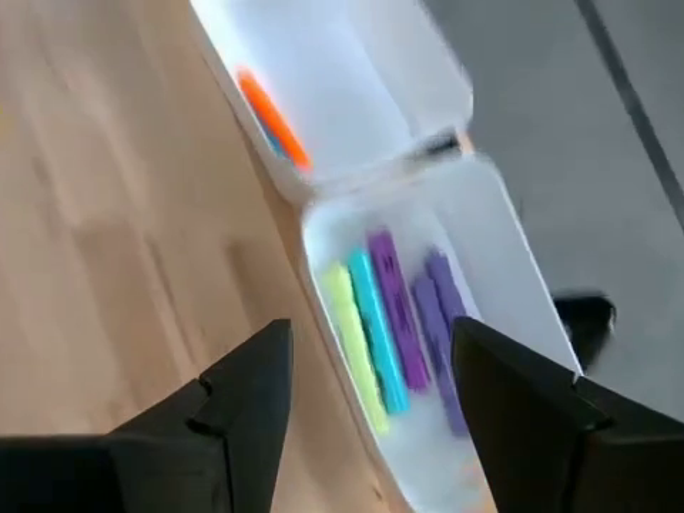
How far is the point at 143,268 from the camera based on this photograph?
12.41 inches

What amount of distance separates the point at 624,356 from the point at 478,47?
1055 millimetres

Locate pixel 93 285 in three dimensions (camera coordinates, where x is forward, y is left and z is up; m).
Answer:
(0.305, 0.168, -0.020)

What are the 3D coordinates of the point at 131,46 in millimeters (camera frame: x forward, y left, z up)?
(339, 157, 157)

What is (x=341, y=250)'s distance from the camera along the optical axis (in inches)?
13.66

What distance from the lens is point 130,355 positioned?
30.4cm

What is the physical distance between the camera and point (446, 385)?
336mm

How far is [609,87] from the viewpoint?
1.584 m

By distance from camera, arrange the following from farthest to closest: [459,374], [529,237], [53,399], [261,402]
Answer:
[529,237]
[53,399]
[459,374]
[261,402]

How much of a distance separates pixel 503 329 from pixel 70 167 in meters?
0.330

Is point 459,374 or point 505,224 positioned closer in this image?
point 459,374

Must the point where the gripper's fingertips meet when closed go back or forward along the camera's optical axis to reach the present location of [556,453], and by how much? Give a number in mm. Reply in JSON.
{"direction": "back", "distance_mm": 44}

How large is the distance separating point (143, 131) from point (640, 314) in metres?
1.563

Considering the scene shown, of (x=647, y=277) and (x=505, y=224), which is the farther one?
(x=647, y=277)

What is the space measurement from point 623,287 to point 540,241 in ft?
1.018

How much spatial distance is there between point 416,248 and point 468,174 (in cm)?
7.5

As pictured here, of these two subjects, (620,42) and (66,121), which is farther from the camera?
(620,42)

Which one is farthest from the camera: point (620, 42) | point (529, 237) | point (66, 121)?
point (620, 42)

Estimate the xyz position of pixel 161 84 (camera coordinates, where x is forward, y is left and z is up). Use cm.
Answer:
(34.0, 13.5, 12.8)

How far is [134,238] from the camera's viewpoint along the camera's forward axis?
0.317 meters

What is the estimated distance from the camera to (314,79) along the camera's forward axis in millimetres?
369

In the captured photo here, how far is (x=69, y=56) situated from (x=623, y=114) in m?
1.730

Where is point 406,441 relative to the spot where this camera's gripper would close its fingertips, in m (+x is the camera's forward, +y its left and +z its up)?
(0.205, -0.036, -0.107)

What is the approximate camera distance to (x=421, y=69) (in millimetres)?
341

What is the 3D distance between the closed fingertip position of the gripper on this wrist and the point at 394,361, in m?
0.228

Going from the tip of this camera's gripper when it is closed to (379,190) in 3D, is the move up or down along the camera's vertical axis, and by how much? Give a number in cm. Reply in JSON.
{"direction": "up", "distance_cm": 6.3}

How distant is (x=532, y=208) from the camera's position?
4.653 feet
